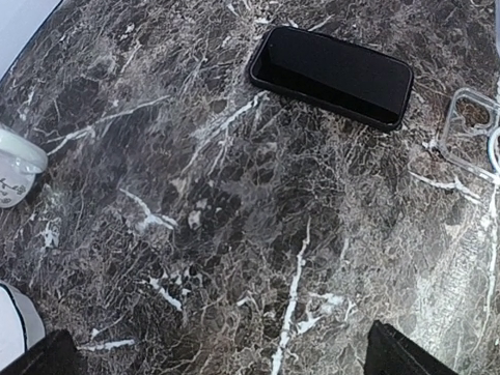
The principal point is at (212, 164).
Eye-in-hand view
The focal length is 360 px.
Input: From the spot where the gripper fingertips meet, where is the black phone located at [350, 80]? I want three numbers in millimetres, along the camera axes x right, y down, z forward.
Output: 122, -132, 210
